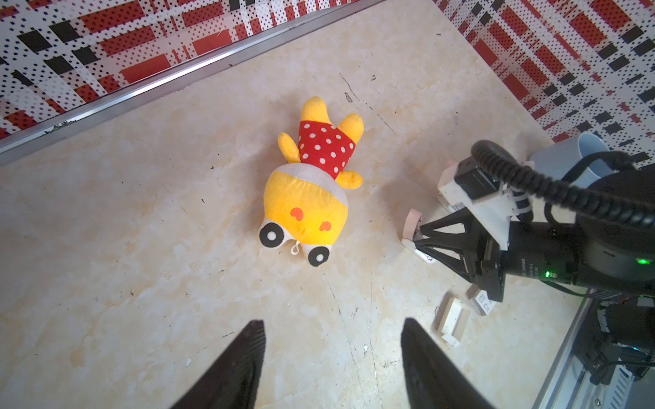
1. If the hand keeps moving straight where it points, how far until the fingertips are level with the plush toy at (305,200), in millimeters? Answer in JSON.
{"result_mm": 188}
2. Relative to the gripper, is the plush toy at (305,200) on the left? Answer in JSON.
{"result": true}
